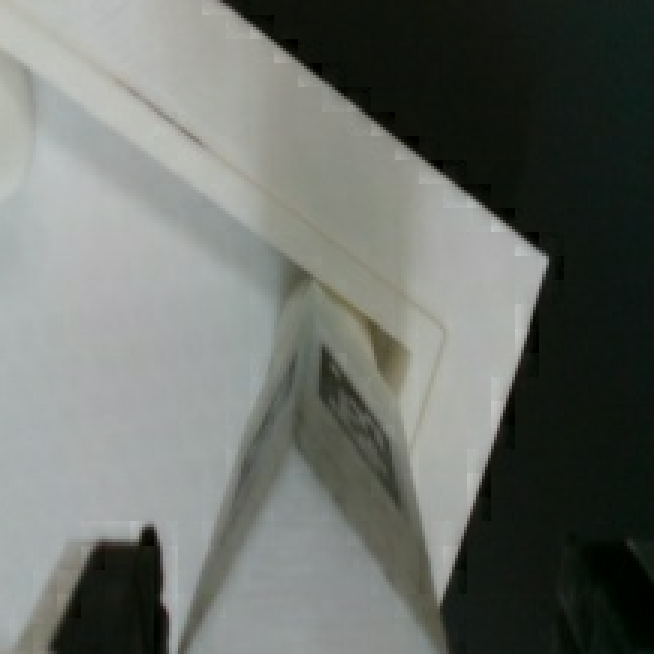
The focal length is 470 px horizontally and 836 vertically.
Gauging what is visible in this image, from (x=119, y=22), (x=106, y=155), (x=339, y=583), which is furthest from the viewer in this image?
(x=106, y=155)

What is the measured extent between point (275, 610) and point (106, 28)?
9.4 centimetres

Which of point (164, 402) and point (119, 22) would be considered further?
point (164, 402)

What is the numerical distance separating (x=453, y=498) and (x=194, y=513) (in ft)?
0.29

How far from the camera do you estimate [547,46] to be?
14.6 cm

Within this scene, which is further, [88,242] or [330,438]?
[88,242]

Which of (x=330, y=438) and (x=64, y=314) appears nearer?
(x=330, y=438)

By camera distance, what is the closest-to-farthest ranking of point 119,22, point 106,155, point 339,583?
1. point 339,583
2. point 119,22
3. point 106,155

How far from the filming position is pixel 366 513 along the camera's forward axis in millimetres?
76

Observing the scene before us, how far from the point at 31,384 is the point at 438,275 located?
0.441ft

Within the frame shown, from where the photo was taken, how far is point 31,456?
165mm

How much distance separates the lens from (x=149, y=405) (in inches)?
6.38

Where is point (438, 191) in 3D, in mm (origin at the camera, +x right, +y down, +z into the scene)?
(29, -20, 125)

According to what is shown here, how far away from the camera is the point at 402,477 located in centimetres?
9.9

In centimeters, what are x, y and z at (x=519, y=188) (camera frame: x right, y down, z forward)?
(6.2, -2.5, 15.2)

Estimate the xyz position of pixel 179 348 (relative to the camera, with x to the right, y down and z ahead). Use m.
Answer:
(-0.049, 0.004, 0.159)

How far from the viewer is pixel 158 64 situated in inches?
4.74

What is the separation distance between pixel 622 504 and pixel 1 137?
0.683ft

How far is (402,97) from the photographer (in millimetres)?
148

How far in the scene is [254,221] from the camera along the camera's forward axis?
0.13 meters

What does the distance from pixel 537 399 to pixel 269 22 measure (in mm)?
113

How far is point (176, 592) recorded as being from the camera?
17.3 centimetres

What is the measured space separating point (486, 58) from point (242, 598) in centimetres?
11.9
